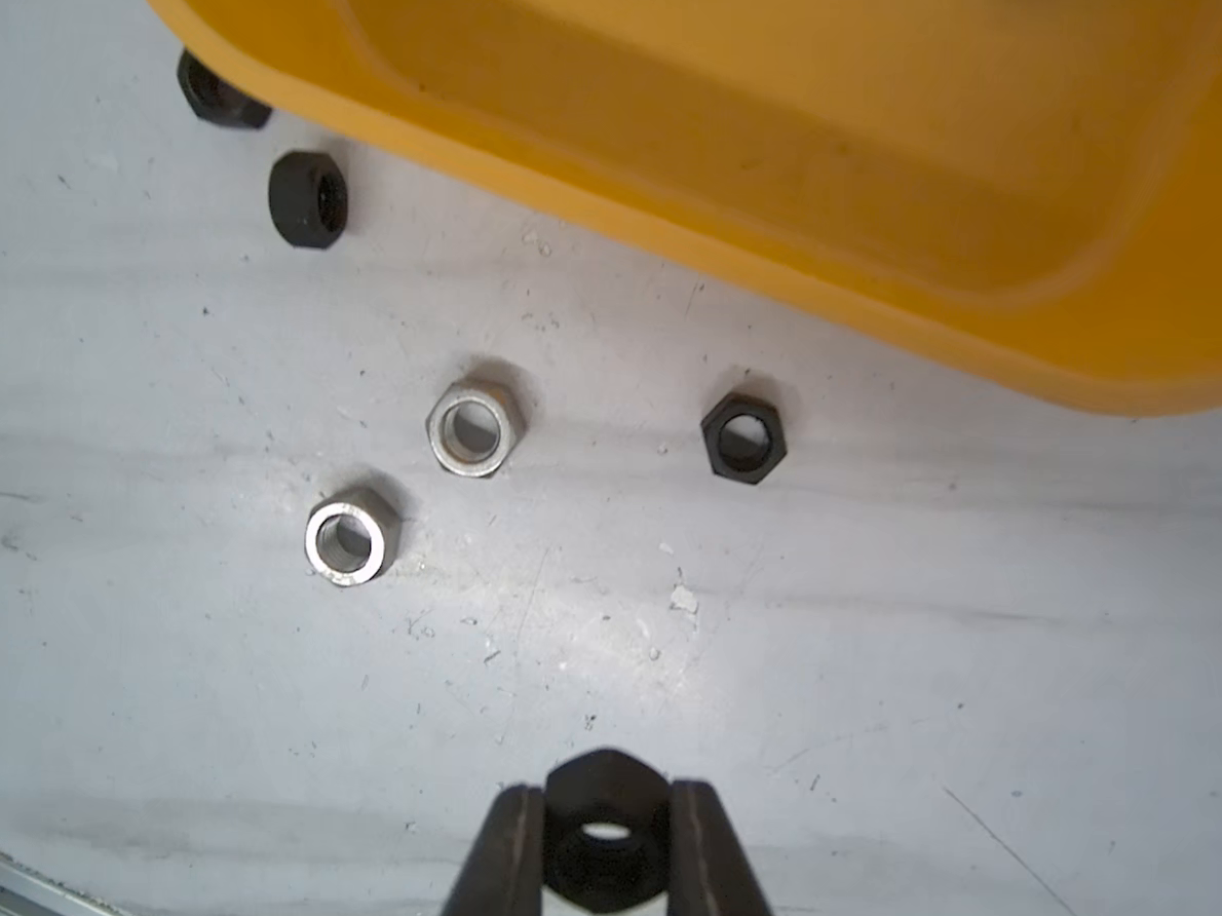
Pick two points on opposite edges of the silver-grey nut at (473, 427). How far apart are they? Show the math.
True size ≈ 2.6 cm
Opposite edges: (446, 468), (501, 386)
Apparent size = √((501 − 446)² + (468 − 386)²) = 99 px
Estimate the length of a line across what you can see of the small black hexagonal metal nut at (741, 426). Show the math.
True size ≈ 2.3 cm
Opposite edges: (733, 392), (755, 483)
Apparent size = √((755 − 733)² + (483 − 392)²) = 94 px
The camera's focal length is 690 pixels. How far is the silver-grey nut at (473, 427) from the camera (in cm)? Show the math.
Depth = focal length × true size / apparent size = 690 × 2.6 / 99 = 18.1 cm
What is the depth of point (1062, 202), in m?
0.17
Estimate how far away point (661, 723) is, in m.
0.21
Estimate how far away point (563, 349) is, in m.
0.19
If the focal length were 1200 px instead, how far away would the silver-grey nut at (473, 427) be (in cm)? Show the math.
Depth = focal length × true size / apparent size = 1200 × 2.6 / 99 = 31.5 cm
